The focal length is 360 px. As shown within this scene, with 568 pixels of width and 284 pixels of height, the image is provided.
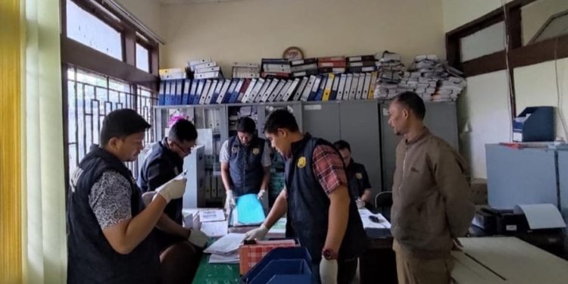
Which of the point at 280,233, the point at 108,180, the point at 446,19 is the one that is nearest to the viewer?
the point at 108,180

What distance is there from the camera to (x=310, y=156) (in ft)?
5.30

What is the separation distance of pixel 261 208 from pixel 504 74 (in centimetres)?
266

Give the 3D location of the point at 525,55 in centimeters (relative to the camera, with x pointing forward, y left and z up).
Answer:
(310, -207, 74)

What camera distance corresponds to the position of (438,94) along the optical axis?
13.1 ft

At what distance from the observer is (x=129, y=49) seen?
11.4 feet

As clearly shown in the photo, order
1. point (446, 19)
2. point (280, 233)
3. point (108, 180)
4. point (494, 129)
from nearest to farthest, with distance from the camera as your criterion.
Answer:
point (108, 180)
point (280, 233)
point (494, 129)
point (446, 19)

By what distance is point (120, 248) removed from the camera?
4.01 ft

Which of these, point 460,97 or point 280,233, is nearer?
point 280,233

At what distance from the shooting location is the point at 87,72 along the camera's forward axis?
8.44 feet

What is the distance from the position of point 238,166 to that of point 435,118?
2.25 meters

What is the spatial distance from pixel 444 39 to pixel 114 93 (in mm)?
3677

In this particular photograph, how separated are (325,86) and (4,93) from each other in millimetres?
3172

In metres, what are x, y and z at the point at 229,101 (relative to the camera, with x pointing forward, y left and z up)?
(4.02, 0.60, 0.45)

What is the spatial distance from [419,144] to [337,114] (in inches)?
88.0

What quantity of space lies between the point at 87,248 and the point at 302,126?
293 cm

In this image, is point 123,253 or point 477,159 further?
point 477,159

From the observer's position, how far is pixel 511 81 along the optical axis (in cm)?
329

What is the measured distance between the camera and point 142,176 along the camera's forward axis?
2049 mm

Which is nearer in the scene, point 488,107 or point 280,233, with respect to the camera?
point 280,233

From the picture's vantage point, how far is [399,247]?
6.25 ft

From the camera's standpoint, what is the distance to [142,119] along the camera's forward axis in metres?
1.39

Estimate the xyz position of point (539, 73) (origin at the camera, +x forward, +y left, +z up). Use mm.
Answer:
(2943, -2077, 560)
